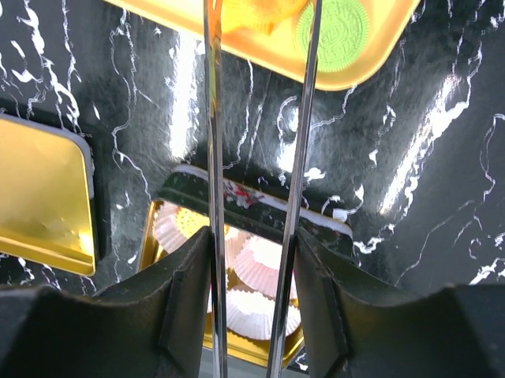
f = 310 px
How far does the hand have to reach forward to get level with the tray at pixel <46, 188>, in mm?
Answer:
118 millimeters ahead.
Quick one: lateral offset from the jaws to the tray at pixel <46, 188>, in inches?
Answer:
Estimate: 8.1 inches left.
